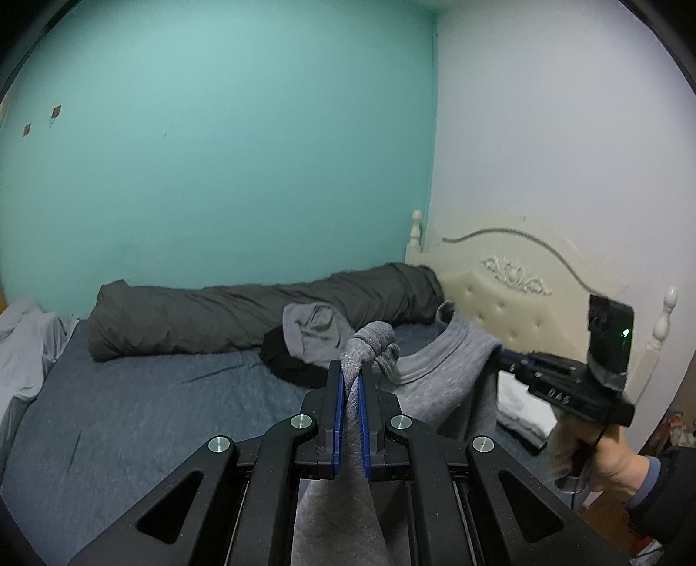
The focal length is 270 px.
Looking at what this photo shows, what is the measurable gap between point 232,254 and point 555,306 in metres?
1.433

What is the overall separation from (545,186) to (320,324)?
112.6 centimetres

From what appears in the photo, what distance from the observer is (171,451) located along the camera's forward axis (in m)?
0.527

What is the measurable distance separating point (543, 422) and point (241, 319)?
116.3cm

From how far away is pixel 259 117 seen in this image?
101.5 cm

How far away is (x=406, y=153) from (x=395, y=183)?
200mm

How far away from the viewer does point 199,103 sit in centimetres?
86.0

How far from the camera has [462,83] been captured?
3.559 feet

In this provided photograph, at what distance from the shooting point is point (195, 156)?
0.964m

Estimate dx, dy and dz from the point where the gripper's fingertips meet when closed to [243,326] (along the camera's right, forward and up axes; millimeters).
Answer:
(-434, 920, -91)

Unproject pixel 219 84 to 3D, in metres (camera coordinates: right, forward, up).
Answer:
(-0.610, 0.858, 1.003)

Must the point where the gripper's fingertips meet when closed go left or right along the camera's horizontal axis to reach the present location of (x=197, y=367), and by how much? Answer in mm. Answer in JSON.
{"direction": "left", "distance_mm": 577}

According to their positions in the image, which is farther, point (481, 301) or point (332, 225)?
point (332, 225)

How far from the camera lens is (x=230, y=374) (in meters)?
0.896

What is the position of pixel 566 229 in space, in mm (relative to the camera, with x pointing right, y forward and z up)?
(843, 752, 257)

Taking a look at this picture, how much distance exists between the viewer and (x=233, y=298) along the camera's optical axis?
1.124m

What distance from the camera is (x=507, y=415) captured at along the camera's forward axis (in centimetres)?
66.5

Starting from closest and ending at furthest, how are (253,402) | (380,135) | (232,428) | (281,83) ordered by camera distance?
1. (232,428)
2. (253,402)
3. (281,83)
4. (380,135)

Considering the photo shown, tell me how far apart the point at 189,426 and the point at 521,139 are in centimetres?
168.7

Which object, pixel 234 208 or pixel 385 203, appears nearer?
pixel 234 208

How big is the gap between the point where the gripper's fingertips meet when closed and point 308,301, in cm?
111.3

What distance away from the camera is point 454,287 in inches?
50.63

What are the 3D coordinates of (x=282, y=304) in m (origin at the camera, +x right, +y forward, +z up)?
(-0.292, 1.179, -0.036)

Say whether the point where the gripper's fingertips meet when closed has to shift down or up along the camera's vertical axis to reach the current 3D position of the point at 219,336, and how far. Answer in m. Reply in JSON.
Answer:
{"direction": "down", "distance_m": 0.129}

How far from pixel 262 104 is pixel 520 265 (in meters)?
1.375

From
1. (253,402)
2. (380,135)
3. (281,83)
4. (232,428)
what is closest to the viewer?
(232,428)
